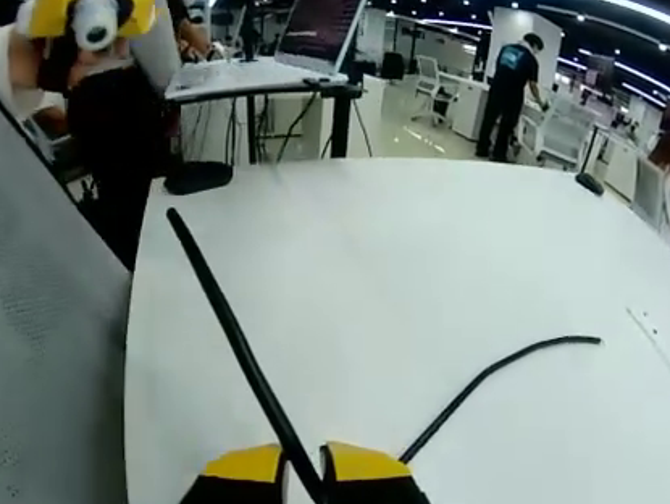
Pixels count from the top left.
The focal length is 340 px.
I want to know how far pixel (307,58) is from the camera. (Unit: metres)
The distance between the lens and pixel (307,58) is 0.531 m.

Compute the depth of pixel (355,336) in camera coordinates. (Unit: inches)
Looking through the camera, pixel (355,336) is about 10.3 in away.

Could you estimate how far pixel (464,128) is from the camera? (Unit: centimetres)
The range from the camera to pixel (464,128) is 370.3 cm.

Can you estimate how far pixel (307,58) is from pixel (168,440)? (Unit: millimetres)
Going straight from pixel (168,440) to pixel (307,58) covers 586 mm.

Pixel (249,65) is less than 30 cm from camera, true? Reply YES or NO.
NO

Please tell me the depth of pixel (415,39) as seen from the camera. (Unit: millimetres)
Along the camera's viewing axis, pixel (415,39) is 4611 mm out.

